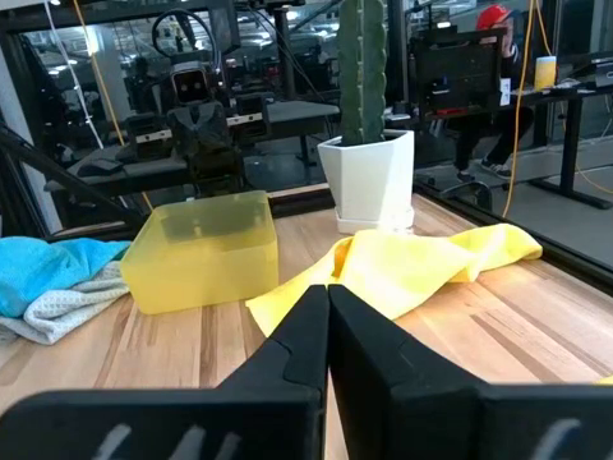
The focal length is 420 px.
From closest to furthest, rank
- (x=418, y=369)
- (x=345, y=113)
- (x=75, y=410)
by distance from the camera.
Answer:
(x=75, y=410), (x=418, y=369), (x=345, y=113)

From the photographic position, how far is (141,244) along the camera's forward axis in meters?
0.539

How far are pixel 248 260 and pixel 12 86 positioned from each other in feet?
12.441

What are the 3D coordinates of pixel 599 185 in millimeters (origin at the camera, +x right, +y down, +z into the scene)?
(2072, -312, 3003)

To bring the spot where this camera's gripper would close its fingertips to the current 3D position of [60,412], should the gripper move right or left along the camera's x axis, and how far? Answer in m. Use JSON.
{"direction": "left", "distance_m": 0.027}

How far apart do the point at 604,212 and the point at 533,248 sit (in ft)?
8.821

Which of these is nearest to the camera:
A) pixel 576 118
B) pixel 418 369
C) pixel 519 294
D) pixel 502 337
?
pixel 418 369

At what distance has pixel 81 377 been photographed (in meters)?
0.391

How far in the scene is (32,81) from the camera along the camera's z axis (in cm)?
336.1

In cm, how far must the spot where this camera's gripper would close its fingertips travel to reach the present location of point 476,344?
32.3

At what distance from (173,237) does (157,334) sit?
0.265m

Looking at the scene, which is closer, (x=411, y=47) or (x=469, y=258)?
(x=469, y=258)

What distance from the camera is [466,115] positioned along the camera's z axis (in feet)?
6.576

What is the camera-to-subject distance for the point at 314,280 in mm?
425

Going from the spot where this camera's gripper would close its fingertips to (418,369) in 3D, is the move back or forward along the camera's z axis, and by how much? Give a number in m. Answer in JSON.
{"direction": "back", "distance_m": 0.046}

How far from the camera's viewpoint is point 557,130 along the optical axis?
322.5 cm

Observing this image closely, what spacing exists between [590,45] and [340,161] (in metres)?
3.689

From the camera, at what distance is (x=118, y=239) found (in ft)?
2.353

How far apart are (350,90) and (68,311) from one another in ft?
1.544

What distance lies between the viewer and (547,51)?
2.389 metres

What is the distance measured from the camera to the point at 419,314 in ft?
1.419

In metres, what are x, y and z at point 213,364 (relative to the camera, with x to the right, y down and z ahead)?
(-0.089, 0.129, 0.393)

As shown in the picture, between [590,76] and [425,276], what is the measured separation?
2341 mm

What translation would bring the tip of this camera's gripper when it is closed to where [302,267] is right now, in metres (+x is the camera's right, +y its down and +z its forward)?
(-0.013, 0.032, 0.455)

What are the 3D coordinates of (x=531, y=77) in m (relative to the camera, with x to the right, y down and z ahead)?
(1.181, -0.802, 2.218)

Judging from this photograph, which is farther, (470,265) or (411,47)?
(411,47)
